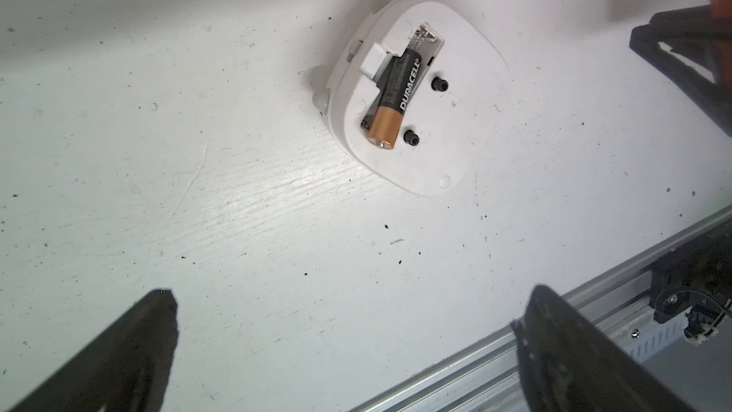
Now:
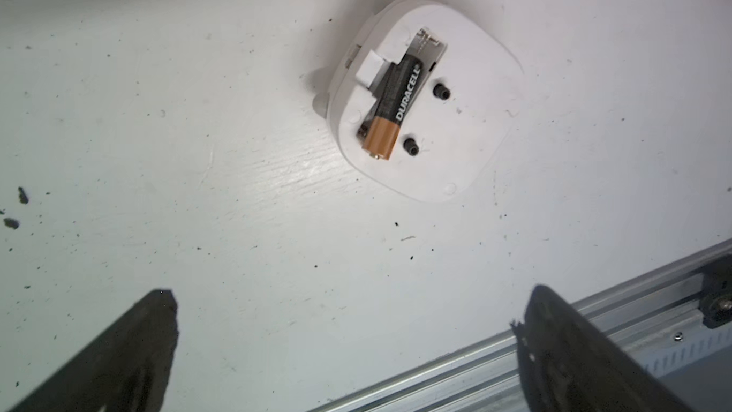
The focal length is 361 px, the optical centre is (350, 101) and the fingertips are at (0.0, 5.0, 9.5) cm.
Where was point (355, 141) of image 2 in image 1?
[359, 132]
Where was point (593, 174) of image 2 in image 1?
[559, 175]
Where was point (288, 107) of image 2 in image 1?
[285, 104]
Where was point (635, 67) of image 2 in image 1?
[590, 76]
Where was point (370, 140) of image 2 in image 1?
[375, 130]
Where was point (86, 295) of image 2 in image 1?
[48, 317]
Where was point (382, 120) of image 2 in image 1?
[387, 110]
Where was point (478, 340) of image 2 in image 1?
[460, 349]
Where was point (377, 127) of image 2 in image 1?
[382, 116]
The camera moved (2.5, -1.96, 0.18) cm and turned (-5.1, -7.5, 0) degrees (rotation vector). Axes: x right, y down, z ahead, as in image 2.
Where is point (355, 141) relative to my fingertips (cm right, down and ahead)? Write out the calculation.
In image 1: (359, 132)
Lens distortion: small
Corrected for the turn = (359, 132) rotated by (5.1, 7.5, 0) degrees = (407, 100)
Disparity in x = 407 - 355 = 52 px
Pixels from centre = 407 - 350 = 57 px
Depth = (focal length × move right - pixels from centre × move ahead) / disparity = (361 × 2.5 - 57 × 0.18) / 52 = (902.5 - 10.26) / 52 = 892.24 / 52 = 17.2 cm
Right of the camera = (x - centre x) × depth / focal length = (355 - 350) × 17.2 / 361 = 0.2 cm
Down from the camera = (y - centre y) × depth / focal length = (141 - 101) × 17.2 / 361 = 1.9 cm
From the fingertips = (right, down, depth) - fingertips = (0.2, 1.9, 17.2) - (0.0, 5.0, 9.5) = (0.2, -3.1, 7.7) cm
Between the fingers? no
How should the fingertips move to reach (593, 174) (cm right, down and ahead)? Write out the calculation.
In image 1: (559, 175)
Lens distortion: small
Corrected for the turn = (559, 175) rotated by (5.1, 7.5, 0) degrees = (624, 147)
Disparity in x = 624 - 593 = 31 px
Pixels from centre = 624 - 350 = 274 px
Depth = (focal length × move right - pixels from centre × move ahead) / disparity = (361 × 2.5 - 274 × 0.18) / 31 = (902.5 - 49.32) / 31 = 853.18 / 31 = 27.5 cm
Right of the camera ≈ 18.5 cm
Down from the camera ≈ 5.2 cm
From the fingertips = (right, down, depth) - fingertips = (18.5, 5.2, 27.5) - (0.0, 5.0, 9.5) = (18.5, 0.2, 18.0) cm
Between the fingers? no
